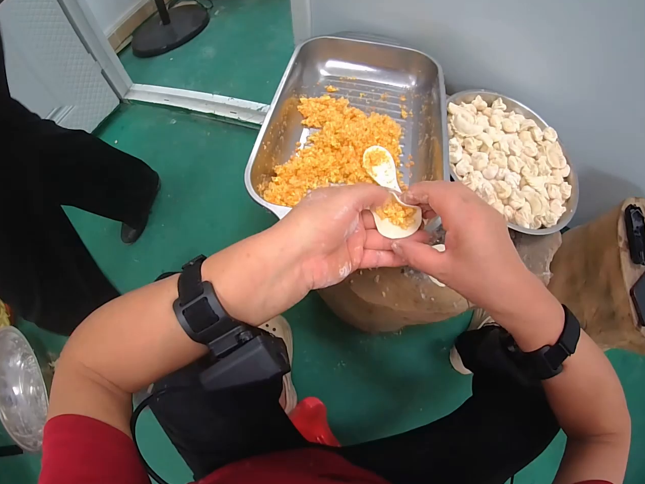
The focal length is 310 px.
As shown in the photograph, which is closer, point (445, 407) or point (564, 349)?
point (564, 349)

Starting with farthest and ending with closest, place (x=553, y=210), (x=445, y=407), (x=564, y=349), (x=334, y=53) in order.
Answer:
1. (x=445, y=407)
2. (x=334, y=53)
3. (x=553, y=210)
4. (x=564, y=349)

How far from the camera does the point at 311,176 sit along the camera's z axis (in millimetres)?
416

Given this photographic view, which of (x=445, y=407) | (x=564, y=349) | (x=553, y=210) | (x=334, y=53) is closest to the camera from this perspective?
(x=564, y=349)

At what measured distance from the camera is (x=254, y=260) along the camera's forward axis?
0.21 meters

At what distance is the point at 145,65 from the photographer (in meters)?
1.09

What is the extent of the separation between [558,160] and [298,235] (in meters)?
0.47

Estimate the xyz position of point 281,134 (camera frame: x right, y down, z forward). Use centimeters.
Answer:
(-5.8, -15.1, 42.0)

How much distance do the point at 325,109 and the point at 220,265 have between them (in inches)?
13.08

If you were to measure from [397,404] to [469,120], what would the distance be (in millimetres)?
626

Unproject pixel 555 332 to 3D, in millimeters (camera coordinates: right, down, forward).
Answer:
(187, 75, 191)

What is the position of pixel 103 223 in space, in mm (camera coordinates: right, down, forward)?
(-667, -49, 776)

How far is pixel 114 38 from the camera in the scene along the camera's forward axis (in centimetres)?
105.8

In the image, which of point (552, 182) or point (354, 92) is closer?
point (552, 182)

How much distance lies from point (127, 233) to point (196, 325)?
78.1 cm

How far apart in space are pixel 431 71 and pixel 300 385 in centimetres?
73.5

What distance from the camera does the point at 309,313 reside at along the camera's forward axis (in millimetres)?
735

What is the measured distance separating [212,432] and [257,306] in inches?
9.92

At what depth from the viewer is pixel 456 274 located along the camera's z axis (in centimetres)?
22.9

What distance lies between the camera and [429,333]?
74.4cm

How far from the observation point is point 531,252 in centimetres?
39.4

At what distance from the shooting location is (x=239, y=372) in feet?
0.67
